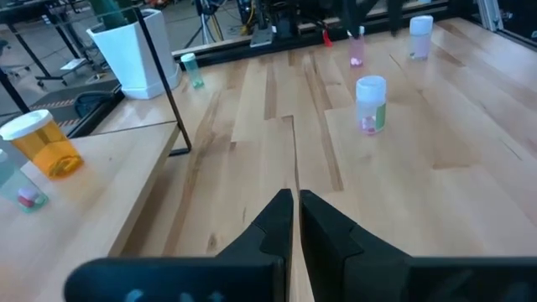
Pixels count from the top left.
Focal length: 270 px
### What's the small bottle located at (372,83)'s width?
Probably around 31 millimeters.

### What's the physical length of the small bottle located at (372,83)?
Roughly 68 millimeters.

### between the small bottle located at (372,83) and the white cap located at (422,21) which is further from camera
The white cap, by depth.

